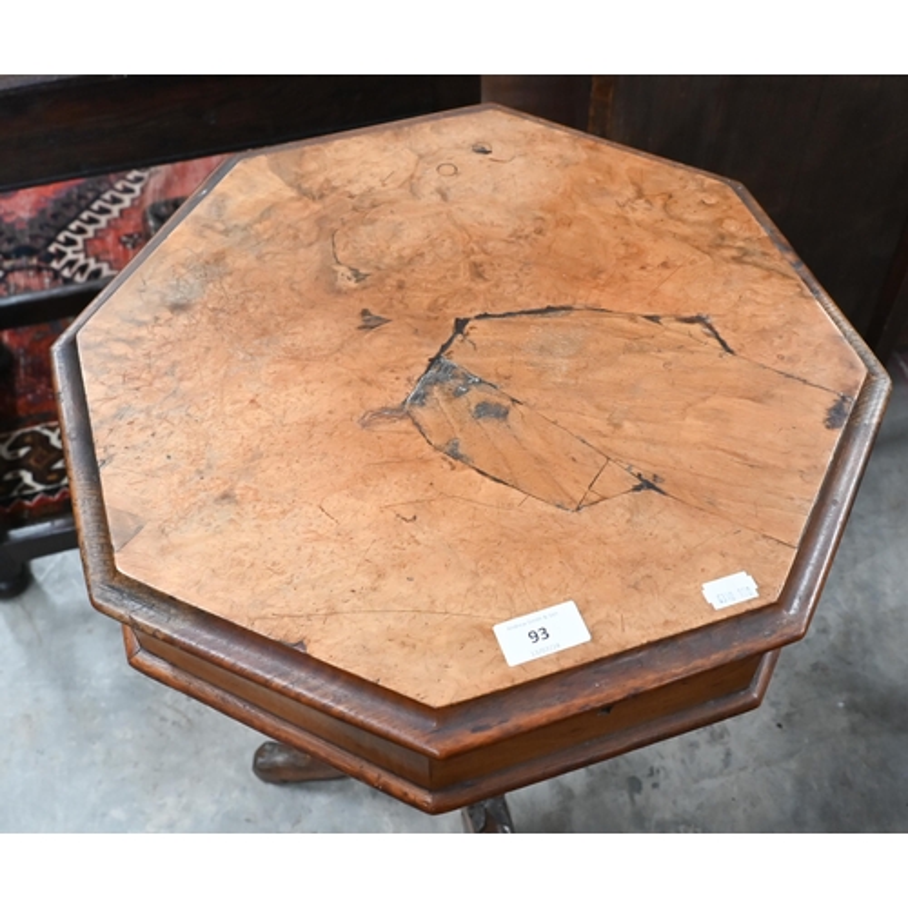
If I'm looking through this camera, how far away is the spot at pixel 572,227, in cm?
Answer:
100.5 cm
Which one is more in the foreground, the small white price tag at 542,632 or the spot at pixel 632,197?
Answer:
the small white price tag at 542,632
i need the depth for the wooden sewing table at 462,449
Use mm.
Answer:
864 mm
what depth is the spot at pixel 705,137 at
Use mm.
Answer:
1212 mm
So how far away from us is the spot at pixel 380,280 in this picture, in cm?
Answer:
97.0 cm
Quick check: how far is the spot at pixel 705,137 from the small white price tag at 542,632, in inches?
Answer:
22.5 in
